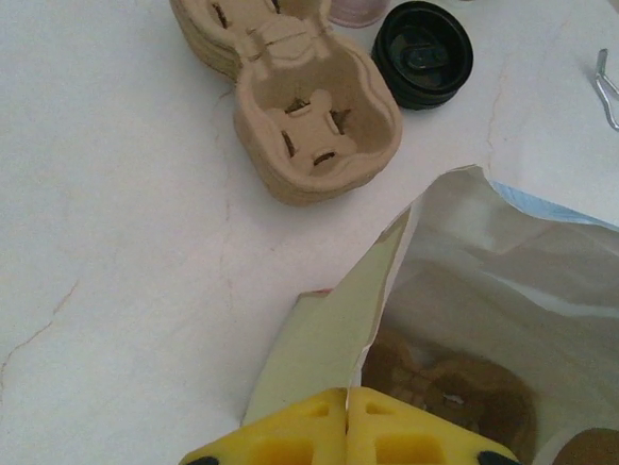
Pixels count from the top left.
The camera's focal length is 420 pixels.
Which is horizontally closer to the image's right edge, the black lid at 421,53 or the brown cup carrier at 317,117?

the black lid

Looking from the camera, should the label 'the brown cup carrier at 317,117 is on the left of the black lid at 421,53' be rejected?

no

